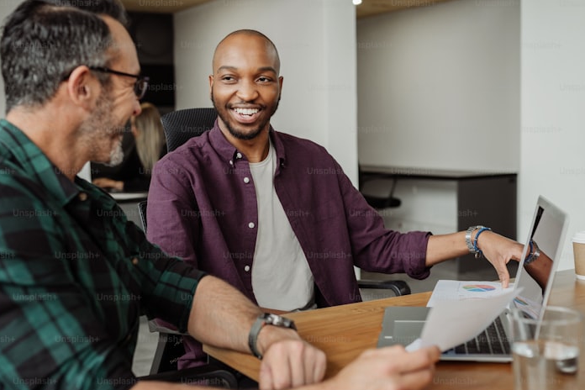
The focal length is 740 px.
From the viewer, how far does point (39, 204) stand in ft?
3.44

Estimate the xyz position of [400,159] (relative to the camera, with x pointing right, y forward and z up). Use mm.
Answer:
(1082, 7425, 359)

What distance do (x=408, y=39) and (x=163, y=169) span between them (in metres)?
5.54

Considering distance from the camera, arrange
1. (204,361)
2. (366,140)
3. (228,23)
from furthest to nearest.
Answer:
(366,140), (228,23), (204,361)

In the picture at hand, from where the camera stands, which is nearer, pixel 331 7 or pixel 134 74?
pixel 134 74

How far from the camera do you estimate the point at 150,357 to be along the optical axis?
376cm

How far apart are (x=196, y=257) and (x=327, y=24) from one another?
3.48 metres

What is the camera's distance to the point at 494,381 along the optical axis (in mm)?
1119

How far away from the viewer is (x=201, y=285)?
58.7 inches

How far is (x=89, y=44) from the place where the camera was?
1.16 metres

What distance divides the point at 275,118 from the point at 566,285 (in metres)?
4.03

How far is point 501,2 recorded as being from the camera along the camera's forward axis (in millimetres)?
6245

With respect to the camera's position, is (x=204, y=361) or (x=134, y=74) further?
(x=204, y=361)

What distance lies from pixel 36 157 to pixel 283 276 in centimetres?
110

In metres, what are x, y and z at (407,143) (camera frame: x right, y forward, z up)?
(1.13, 7.31, 0.51)

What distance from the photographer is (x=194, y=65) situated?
7080mm

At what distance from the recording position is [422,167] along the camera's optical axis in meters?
7.13

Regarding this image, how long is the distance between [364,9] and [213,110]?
5080 mm

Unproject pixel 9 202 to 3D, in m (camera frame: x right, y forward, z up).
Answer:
(-0.39, 1.01, -0.01)

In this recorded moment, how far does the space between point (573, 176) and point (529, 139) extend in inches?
14.4

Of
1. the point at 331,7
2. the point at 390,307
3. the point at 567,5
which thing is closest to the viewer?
the point at 390,307

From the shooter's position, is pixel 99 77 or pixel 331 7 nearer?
pixel 99 77

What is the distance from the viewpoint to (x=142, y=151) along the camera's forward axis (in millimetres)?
5528
